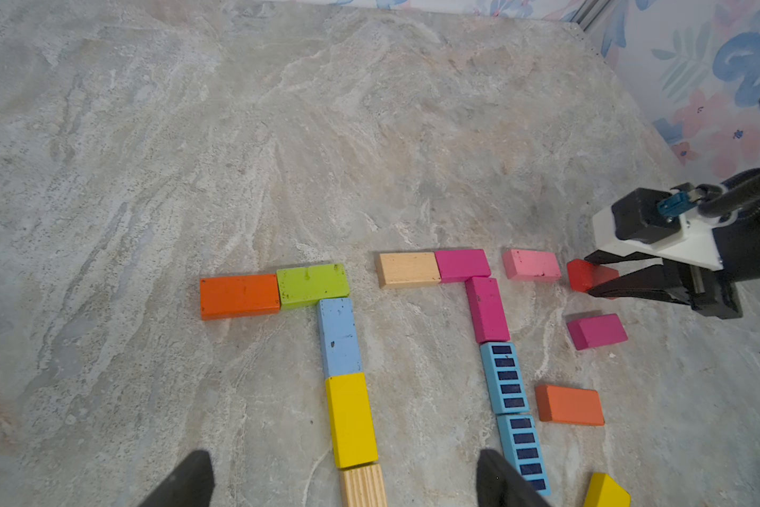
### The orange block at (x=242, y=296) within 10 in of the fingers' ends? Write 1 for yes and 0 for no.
1

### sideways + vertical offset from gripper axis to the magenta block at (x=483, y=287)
right: 5.4 in; down: 3.7 in

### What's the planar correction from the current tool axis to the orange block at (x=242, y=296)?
left: 3.3 in; down: 2.6 in

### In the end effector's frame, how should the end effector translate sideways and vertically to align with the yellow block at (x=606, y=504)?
right: 8.7 in; down: 8.6 in

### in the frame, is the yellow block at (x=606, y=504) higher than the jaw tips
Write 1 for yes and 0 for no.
0

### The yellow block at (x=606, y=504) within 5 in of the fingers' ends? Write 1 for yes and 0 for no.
0

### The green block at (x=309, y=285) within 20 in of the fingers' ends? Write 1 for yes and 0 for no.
1

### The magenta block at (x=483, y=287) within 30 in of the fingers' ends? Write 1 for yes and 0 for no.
1

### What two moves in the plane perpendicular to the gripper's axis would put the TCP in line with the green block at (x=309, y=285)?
left: 1.2 in; down: 2.7 in

